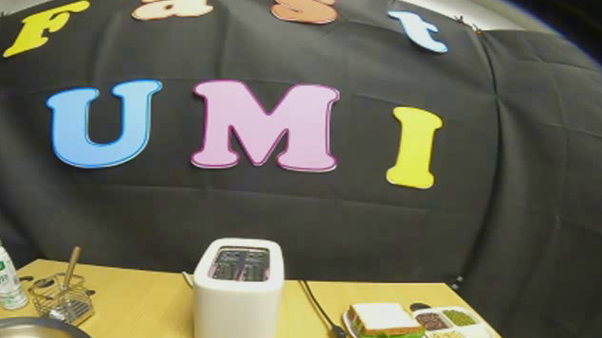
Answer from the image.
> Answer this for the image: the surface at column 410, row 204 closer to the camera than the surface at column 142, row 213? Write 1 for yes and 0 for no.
0
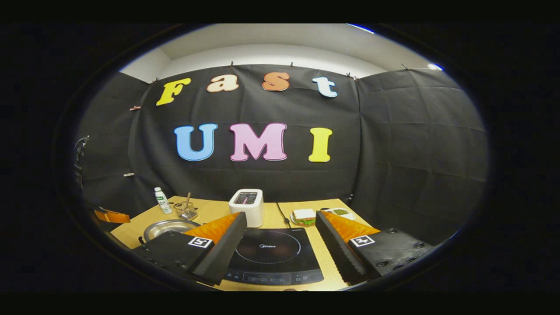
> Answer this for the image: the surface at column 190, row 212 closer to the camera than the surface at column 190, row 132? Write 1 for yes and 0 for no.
1
